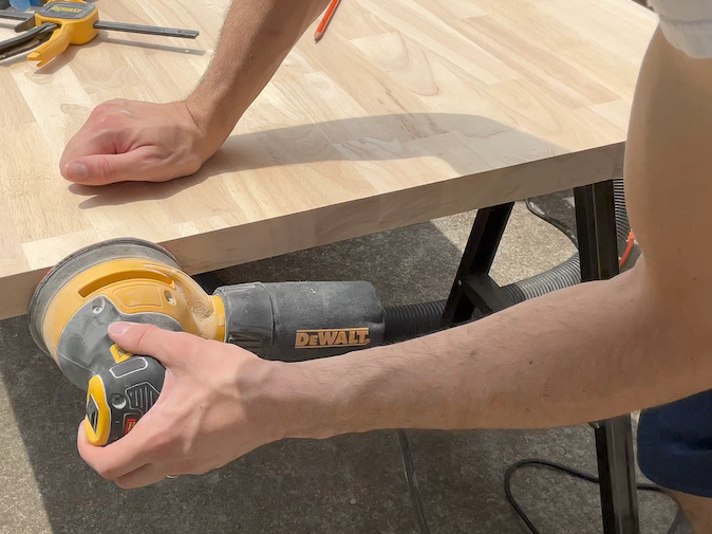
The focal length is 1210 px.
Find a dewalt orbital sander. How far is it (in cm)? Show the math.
Location: (189, 311)
Opposite edges: (33, 330), (441, 311)
Span in the image = √((441 - 33)² + (330 - 311)²) = 408 px
Real span ≈ 33.3 cm
Depth = focal length × real span / span in the image = 1210 × 33.3 / 408 = 98.8 cm
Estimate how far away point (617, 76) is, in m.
1.253
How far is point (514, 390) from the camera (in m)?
0.905
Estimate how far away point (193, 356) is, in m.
0.925
